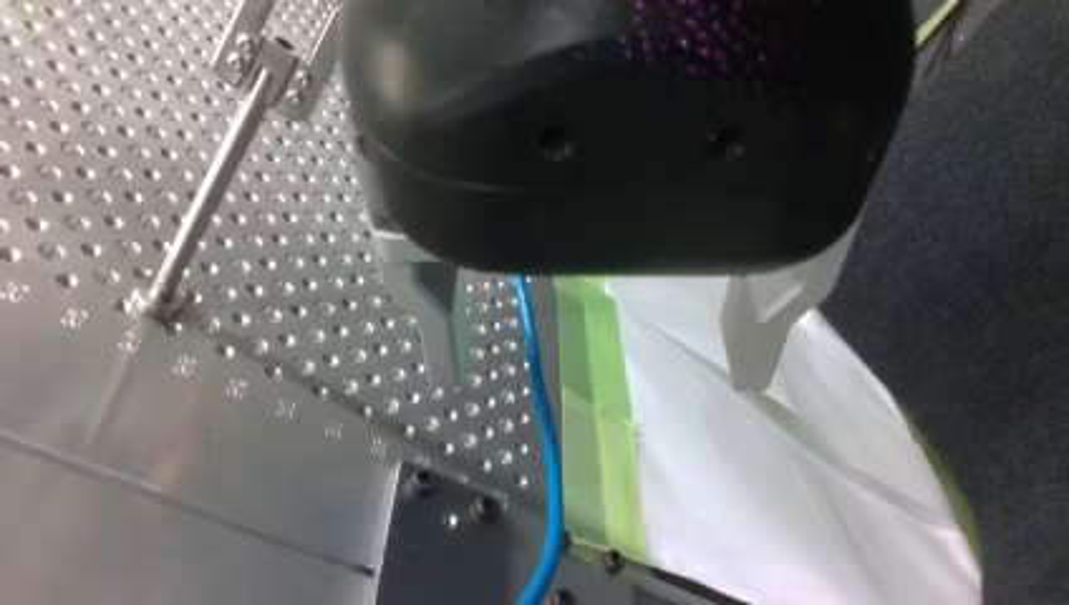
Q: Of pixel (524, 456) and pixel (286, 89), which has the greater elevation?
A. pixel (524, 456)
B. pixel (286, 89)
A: B.
